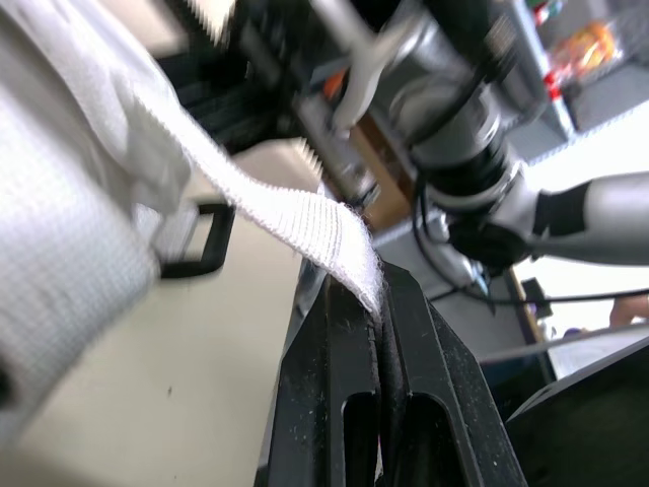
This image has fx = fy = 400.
Q1. Distance of point (115, 144) from camera < 4 inches? Yes or no?
A1. yes

Q2. Is distance camera to point (507, 258) smaller than 8.3 inches? Yes or no?
A2. no

Q3. What's the camera depth reading for point (327, 86)? [inches] Just the number.
A3. 5.3

Q4. Is point (295, 30) more in the foreground than point (538, 240)? Yes or no?
A4. yes

Q5. What depth does the camera see point (112, 140) at? [inches] Just the number.
A5. 2.5

Q6. Camera-to-point (604, 210) range? [inches] Just the number.
A6. 10.4

Q7. Say how far point (112, 140) is from point (295, 30). [inches] Just the number.
A7. 3.1

